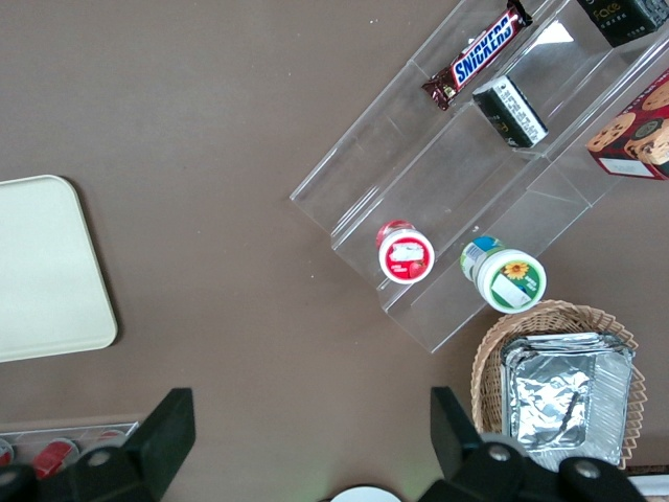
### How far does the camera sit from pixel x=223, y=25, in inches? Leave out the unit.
20.1

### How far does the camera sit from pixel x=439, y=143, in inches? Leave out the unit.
19.8

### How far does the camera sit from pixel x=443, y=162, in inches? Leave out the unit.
20.2

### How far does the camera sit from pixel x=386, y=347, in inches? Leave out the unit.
24.2

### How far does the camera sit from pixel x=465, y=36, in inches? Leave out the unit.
20.0

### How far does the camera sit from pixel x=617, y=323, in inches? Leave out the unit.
21.3

